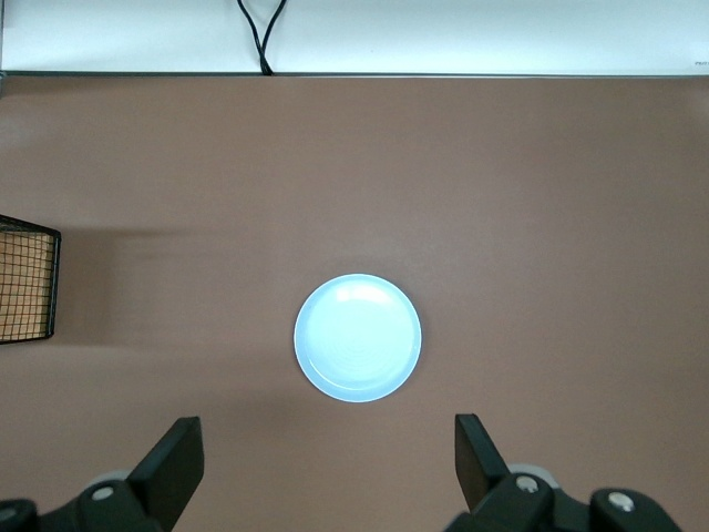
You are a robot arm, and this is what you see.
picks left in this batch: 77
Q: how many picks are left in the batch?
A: 77 picks
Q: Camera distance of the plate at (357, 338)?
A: 63.5cm.
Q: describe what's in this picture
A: A wrist camera view of a brown surface with a light blue plate in the middle, part of a black wire basket on the left, black cables at the top and two dark gripper fingers at the bottom.
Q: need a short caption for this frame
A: A round object sits alone on a brown surface in front of the open gripper.
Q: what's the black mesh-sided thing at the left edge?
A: a wire basket
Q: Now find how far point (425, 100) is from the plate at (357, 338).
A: 38.4cm.
